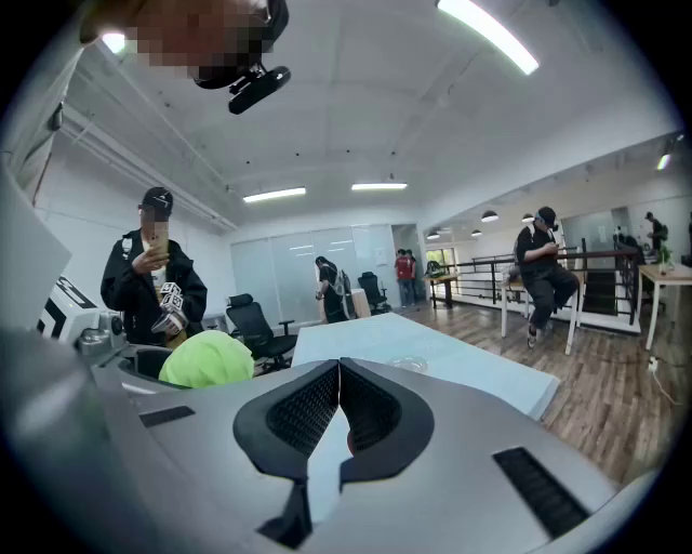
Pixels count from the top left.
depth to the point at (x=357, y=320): 1.3 meters.
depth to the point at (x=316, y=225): 3.8 meters.
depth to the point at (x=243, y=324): 1.7 meters.
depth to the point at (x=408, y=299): 4.2 meters.
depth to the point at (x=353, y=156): 2.9 meters.
